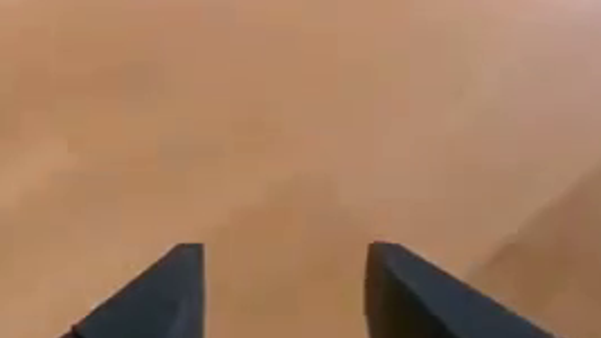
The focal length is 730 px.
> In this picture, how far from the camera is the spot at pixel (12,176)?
7.3 inches
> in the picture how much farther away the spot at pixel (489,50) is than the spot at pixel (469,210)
1.4 inches
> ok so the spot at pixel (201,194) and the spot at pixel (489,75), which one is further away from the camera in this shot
the spot at pixel (489,75)
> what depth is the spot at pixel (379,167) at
8.8 inches
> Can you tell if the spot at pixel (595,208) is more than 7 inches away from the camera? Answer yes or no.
yes
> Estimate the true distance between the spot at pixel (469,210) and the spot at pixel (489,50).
2.6 inches
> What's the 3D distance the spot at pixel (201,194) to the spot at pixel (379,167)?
2.2 inches
